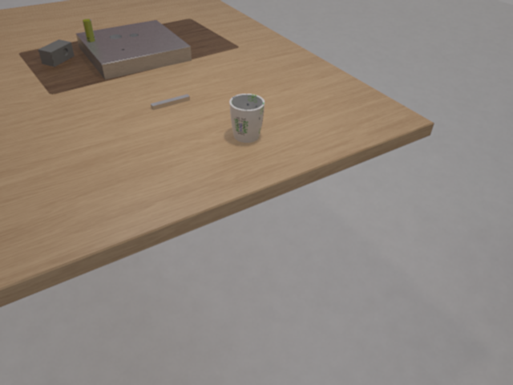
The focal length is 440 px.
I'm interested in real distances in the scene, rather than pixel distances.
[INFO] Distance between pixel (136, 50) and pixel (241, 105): 0.336 m
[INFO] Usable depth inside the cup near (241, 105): 0.062 m
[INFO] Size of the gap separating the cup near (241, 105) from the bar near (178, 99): 0.136 m
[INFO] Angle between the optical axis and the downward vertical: 50°
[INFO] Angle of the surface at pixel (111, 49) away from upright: 90°
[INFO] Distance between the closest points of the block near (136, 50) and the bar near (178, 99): 0.152 m
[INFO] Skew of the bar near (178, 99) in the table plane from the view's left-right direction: 33°
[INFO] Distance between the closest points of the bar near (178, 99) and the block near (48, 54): 0.283 m
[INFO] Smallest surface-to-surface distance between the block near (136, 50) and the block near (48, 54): 0.022 m
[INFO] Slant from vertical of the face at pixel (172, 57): 0°
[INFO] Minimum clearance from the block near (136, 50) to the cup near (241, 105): 0.293 m
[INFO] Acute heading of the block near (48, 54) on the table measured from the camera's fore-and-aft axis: 21°
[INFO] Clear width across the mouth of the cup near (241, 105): 0.051 m
